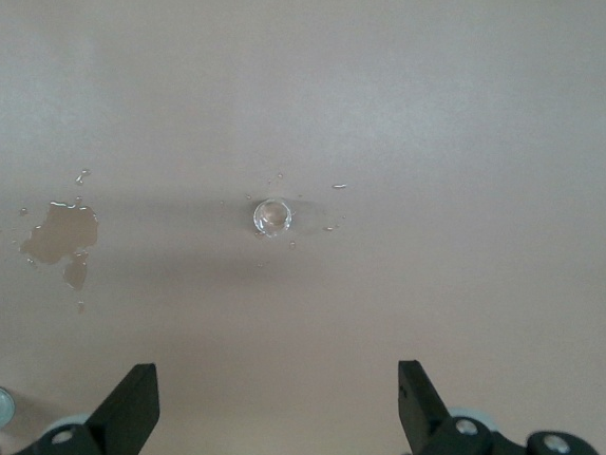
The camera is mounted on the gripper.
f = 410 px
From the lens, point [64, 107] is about 596 mm away.
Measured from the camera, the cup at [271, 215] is 625 mm away.
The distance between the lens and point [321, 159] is 610 mm.
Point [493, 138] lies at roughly 602 mm from the camera.
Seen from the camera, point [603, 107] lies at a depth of 592 mm.
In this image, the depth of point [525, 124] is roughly 597 mm.
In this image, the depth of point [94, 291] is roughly 647 mm.
